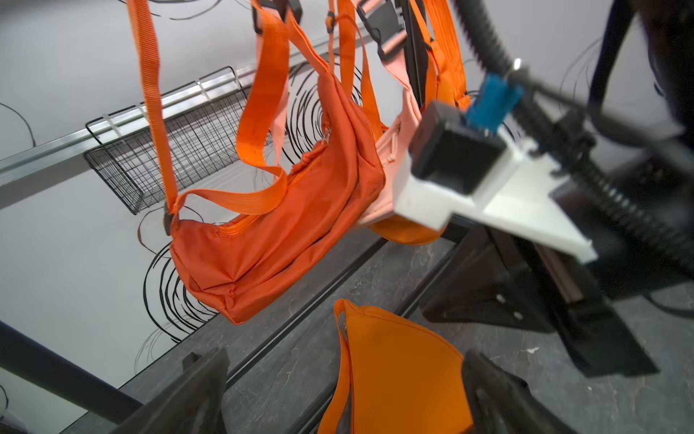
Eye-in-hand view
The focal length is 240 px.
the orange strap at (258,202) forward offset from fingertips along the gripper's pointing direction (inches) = 7
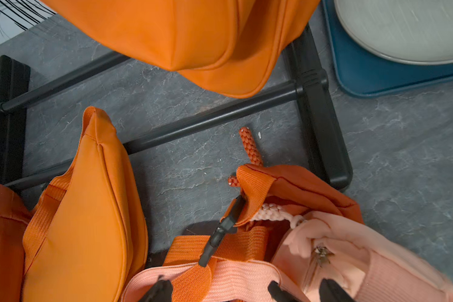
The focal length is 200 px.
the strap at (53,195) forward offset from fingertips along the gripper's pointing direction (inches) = 9
